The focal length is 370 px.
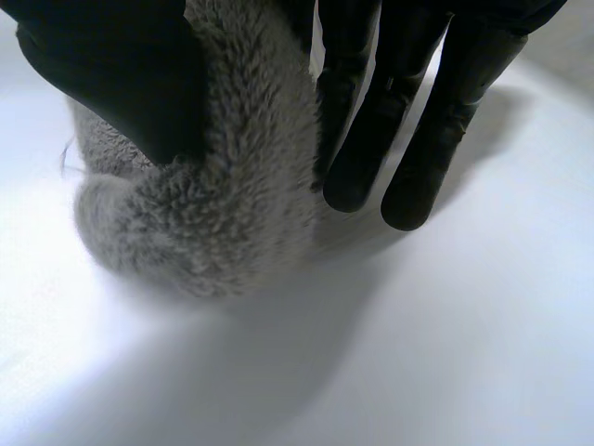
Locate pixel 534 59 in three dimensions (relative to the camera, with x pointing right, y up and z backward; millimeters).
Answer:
(385, 256, -580)

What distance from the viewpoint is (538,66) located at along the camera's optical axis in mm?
580

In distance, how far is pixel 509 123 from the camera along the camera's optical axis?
0.470 meters

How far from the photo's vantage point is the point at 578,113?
0.541 metres

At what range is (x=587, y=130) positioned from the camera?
515mm

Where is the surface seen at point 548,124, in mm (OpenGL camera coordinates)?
(349, 132, -497)

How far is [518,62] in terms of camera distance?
1.955 ft

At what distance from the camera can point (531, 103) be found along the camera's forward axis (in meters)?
0.522

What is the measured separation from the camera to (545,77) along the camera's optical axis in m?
0.580

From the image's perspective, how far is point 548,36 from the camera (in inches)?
21.94

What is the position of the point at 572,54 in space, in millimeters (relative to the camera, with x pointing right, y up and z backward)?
(420, 250, -547)

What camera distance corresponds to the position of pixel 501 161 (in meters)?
0.413
